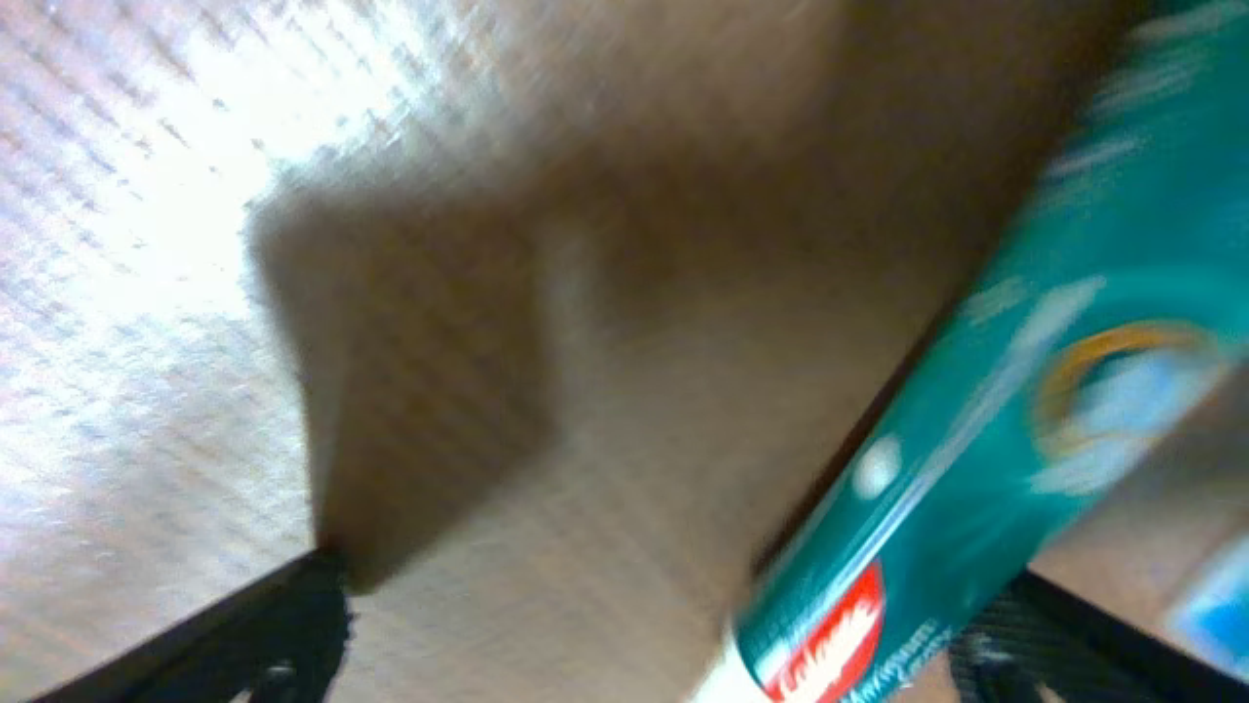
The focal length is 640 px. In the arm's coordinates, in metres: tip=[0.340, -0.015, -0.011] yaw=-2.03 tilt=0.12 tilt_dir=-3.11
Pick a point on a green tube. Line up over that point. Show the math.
Green tube: pixel (978, 430)
Where the gripper would land: (622, 561)
Gap right in the picture ≈ 0.040 m
Gap up in the picture ≈ 0.033 m
Picture right, in the arm's axes = (cos(yaw), sin(yaw)) = (cos(-2.03), sin(-2.03)) = (-0.443, -0.896)
Picture up, in the arm's axes = (-sin(yaw), cos(yaw)) = (0.896, -0.443)
Move = gap right * picture right + gap up * picture up = 0.040 * (-0.443, -0.896) + 0.033 * (0.896, -0.443) = (0.012, -0.050) m
Goal = tip + move = (0.340, -0.015) + (0.012, -0.050) = (0.352, -0.065) m
Distance to move = sqrt(0.012^2 + (-0.050)^2) = 0.051 m
Lined up already (within 0.02 m)? 0.051 >= 0.02, so no
